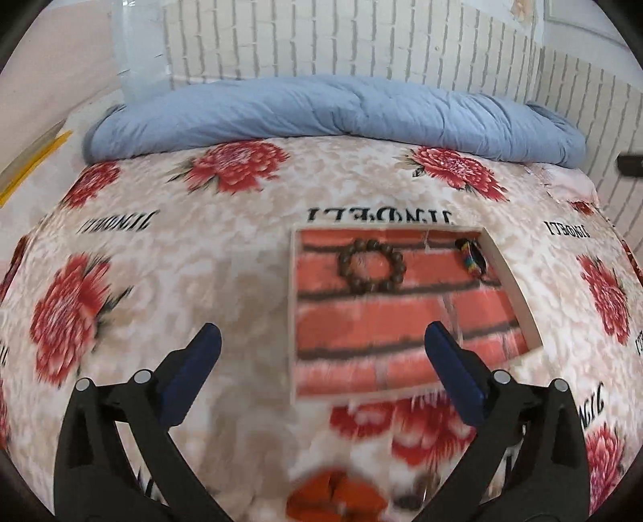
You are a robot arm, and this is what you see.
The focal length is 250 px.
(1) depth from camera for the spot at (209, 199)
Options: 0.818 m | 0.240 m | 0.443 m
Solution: 0.443 m
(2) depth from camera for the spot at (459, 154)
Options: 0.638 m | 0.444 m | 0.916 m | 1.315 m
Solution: 0.638 m
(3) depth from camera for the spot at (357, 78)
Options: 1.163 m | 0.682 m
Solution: 0.682 m
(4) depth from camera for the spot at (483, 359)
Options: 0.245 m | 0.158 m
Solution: 0.245 m
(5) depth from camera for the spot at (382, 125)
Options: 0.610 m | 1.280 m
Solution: 0.610 m
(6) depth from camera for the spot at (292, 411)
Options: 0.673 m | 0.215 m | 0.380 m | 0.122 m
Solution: 0.215 m
